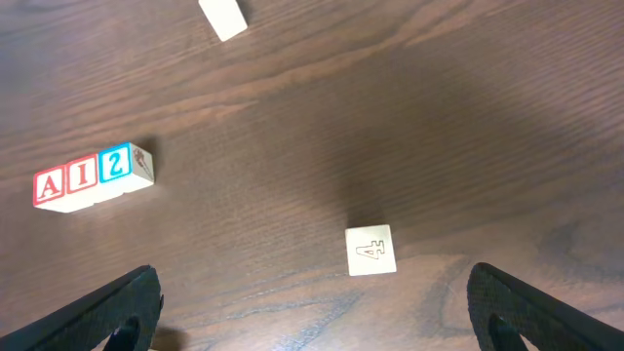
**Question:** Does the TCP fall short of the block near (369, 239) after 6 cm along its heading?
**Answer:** yep

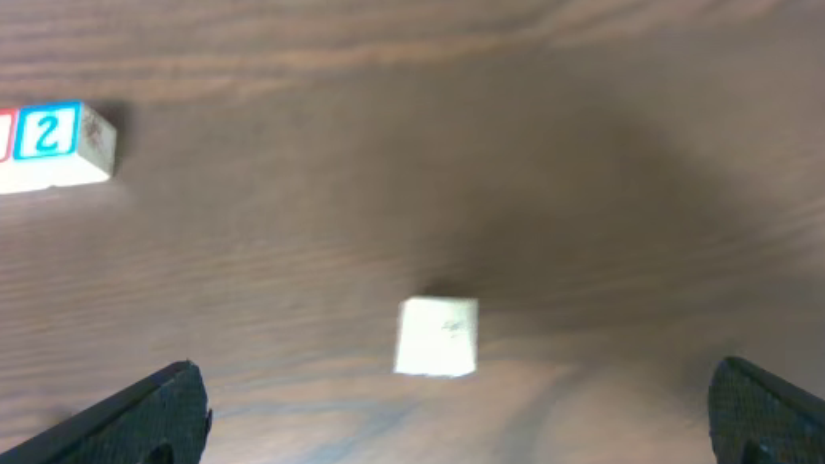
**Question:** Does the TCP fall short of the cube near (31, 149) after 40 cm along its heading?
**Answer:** nope

